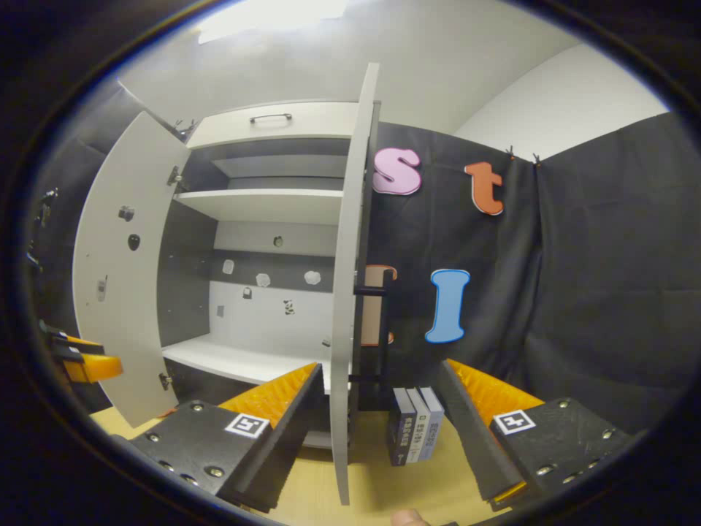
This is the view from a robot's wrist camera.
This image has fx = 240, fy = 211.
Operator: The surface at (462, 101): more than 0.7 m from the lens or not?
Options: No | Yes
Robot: Yes
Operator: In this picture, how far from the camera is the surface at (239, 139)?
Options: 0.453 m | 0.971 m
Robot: 0.453 m
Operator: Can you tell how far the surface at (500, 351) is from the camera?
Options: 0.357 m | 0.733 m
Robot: 0.733 m
